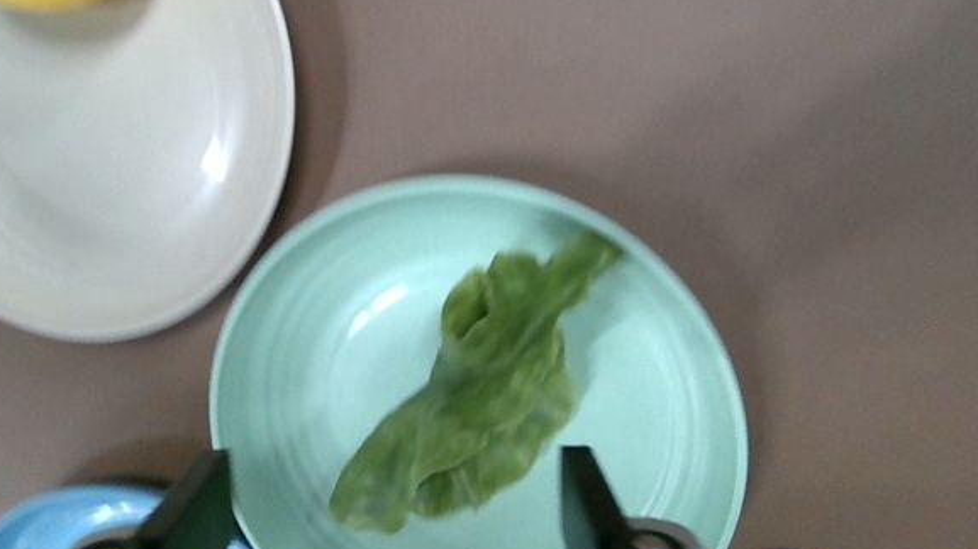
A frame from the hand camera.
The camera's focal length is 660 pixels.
Which way is the leaf from the gripper, left or right?
The answer is right.

Which way is the mint plate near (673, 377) from the gripper, left or right?
The answer is right.

What's the depth of the mint plate in this frame, in centimetres?
Roughly 24.8 cm.

